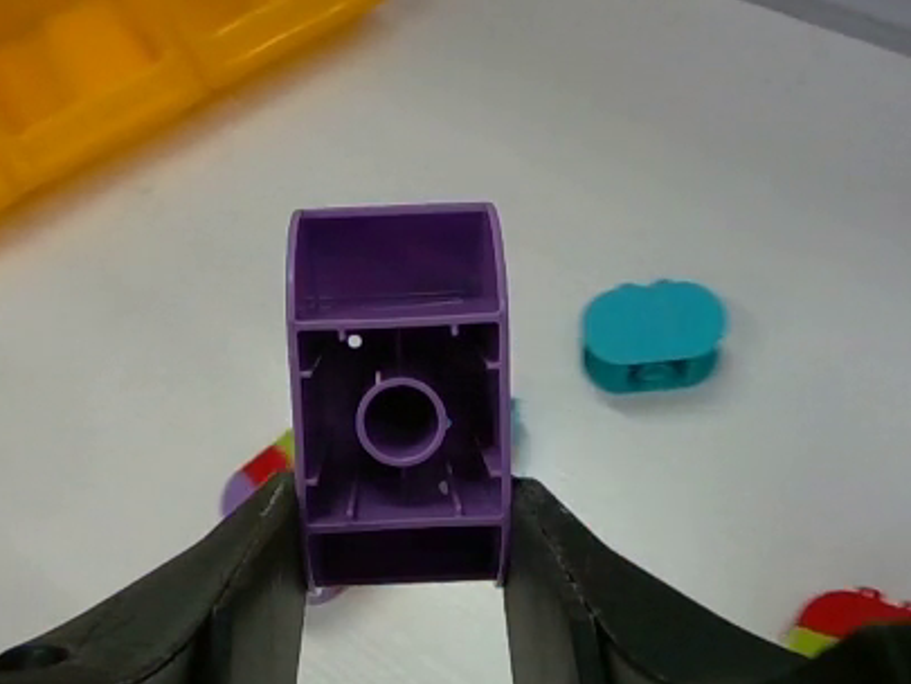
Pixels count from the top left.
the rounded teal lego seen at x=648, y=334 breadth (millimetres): 59
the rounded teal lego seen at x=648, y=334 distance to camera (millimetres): 384
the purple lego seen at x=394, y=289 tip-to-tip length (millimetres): 57
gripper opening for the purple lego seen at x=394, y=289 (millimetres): 30
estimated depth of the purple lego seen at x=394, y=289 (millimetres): 144
